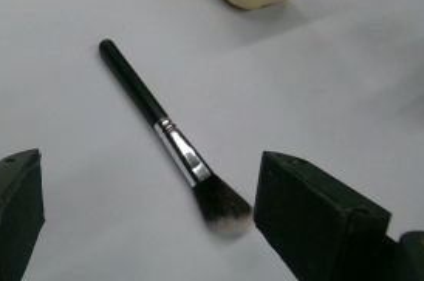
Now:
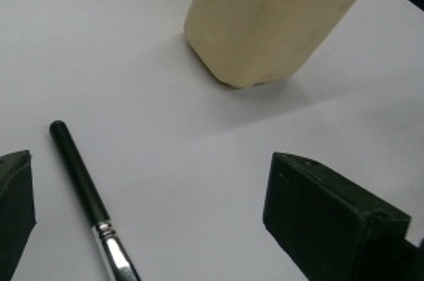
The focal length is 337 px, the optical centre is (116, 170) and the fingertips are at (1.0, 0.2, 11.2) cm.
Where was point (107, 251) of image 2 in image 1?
[172, 142]
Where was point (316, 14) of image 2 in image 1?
out of view
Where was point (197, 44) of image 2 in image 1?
out of view
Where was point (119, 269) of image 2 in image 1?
[185, 155]
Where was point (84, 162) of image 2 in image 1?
[136, 73]
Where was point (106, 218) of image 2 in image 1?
[165, 115]
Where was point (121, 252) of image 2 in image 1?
[184, 141]
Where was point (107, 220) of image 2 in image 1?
[167, 116]
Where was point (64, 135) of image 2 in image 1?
[114, 50]
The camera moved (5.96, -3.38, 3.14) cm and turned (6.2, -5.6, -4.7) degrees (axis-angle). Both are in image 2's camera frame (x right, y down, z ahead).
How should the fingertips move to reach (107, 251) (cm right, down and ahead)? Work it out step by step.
Same point in image 1: (172, 142)
Lens distortion: small
Without the rotation = (172, 142) rotated by (-6.2, 5.6, 4.7) degrees = (207, 184)
Shift in x = 207 − 107 = 100 px
Pixels from centre = 207 − 116 = 91 px
Depth = (focal length × move right − pixels from centre × move ahead) / shift = (337 × 5.96 − 91 × 3.14) / 100 = (2008.52 − 285.74) / 100 = 1722.78 / 100 = 17.2 cm
Right of the camera = (x − centre x) × depth / focal length = (107 − 116) × 17.2 / 337 = -0.5 cm
Down from the camera = (y − centre y) × depth / focal length = (251 − 170) × 17.2 / 337 = 4.1 cm
Offset = (right, down, depth) − fingertips = (-0.5, 4.1, 17.2) − (1.0, 0.2, 11.2) = (-1.5, 3.9, 6.0) cm
Between the fingers? no
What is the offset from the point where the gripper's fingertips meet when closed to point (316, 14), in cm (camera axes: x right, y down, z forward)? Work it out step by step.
Same point in image 1: out of view, so can't triangulate
Estimated depth ≈ 21.1 cm
Right of the camera ≈ 12.7 cm
Down from the camera ≈ -9.9 cm
Offset = (right, down, depth) − fingertips = (12.7, -9.9, 21.1) − (1.0, 0.2, 11.2) = (11.7, -10.1, 9.9) cm
Between the fingers? no
